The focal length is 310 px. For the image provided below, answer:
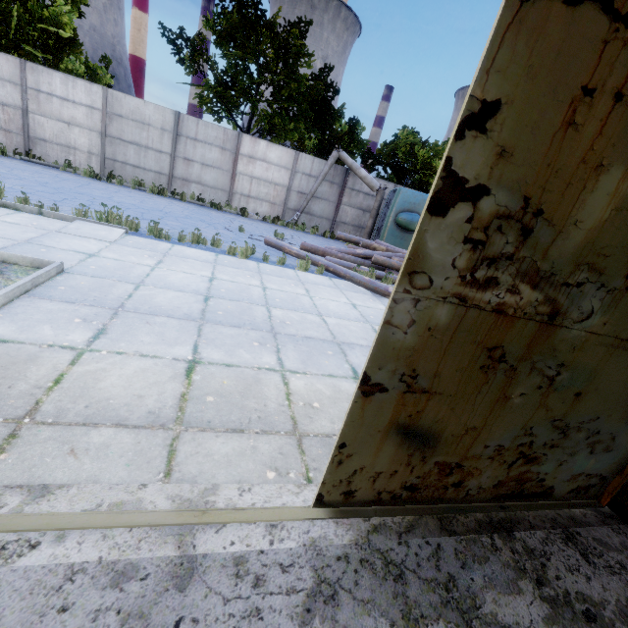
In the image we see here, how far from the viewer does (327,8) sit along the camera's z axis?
239 ft

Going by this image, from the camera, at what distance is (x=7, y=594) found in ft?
4.36

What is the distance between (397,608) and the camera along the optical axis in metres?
1.67

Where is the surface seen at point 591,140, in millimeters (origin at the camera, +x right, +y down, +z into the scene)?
(1264, -790, 1432)

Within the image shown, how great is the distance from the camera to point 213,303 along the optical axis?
494 cm

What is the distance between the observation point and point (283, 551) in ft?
5.83

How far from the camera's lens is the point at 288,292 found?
648cm

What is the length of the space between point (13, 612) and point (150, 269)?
502 cm

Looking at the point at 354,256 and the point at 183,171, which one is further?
the point at 183,171

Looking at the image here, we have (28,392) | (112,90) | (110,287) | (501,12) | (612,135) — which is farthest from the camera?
(112,90)

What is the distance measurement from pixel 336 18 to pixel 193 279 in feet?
322

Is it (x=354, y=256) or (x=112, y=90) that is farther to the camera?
(x=112, y=90)

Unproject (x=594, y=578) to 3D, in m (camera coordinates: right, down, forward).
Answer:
(1.93, 1.82, 2.16)

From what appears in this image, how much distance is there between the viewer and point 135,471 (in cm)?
208

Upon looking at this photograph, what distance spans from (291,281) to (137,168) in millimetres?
12590

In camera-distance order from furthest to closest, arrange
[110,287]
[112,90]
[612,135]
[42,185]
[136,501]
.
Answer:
[112,90] > [42,185] > [110,287] > [136,501] > [612,135]

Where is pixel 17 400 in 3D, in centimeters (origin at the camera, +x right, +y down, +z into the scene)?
(-221, 65, 234)

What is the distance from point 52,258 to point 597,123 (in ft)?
20.8

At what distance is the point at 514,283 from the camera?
5.47ft

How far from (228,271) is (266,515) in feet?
17.9

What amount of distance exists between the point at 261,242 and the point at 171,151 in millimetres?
8492

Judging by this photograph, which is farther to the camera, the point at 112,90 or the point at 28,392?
the point at 112,90

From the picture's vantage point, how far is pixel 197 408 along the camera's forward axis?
9.06 ft
